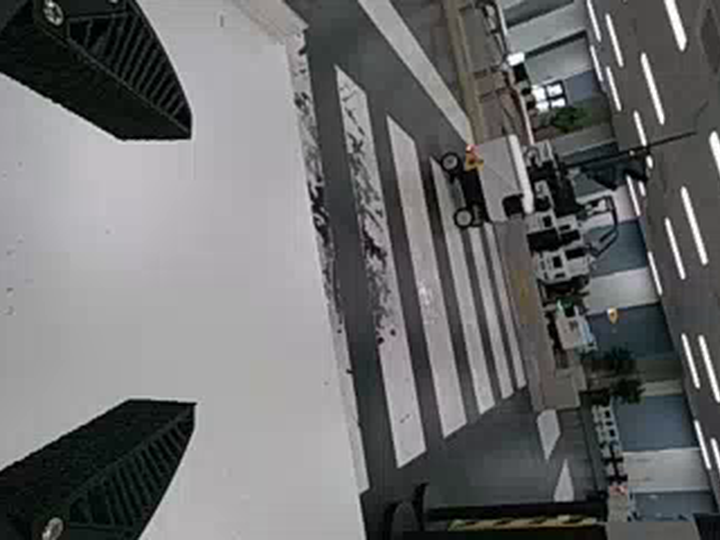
Which of the two, pixel (140, 194) or pixel (631, 343), is further from the camera?

Pixel (631, 343)

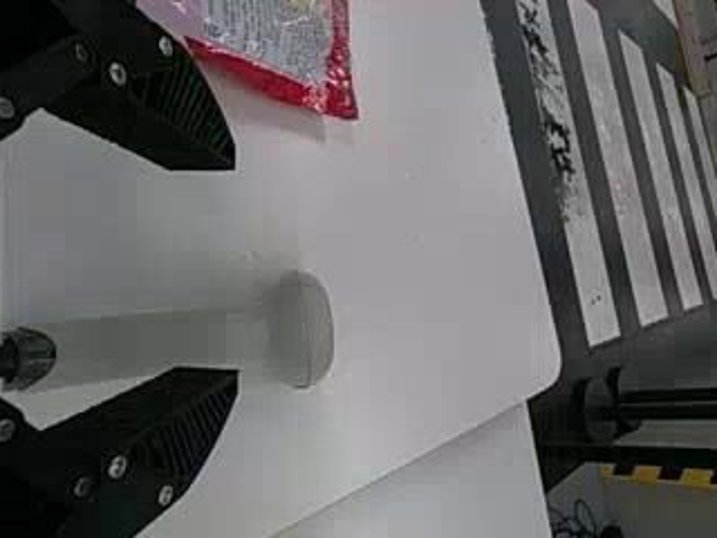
Which of the two, pixel (438, 427) or pixel (659, 362), is further from the camera?

Pixel (659, 362)

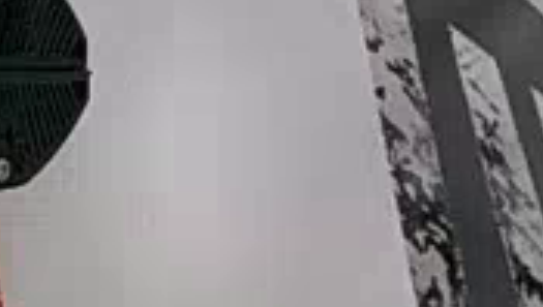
Which of the two, pixel (206, 110) or pixel (66, 193), is further from the camera?

Pixel (206, 110)

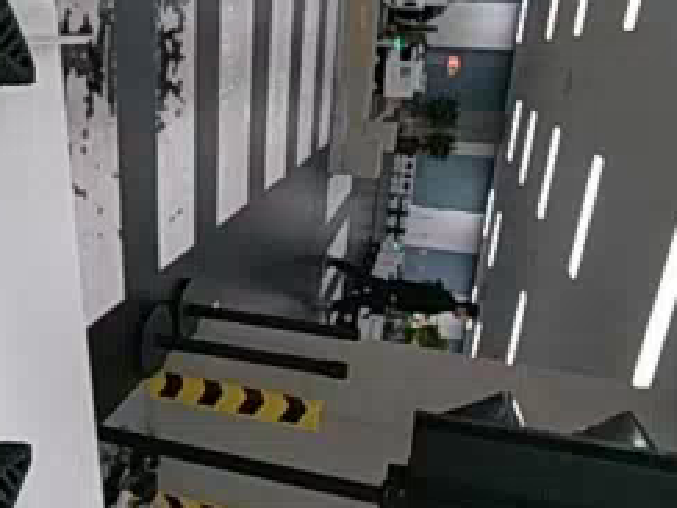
Which of the two, pixel (156, 142) or pixel (539, 70), is further from the camera?

Pixel (539, 70)

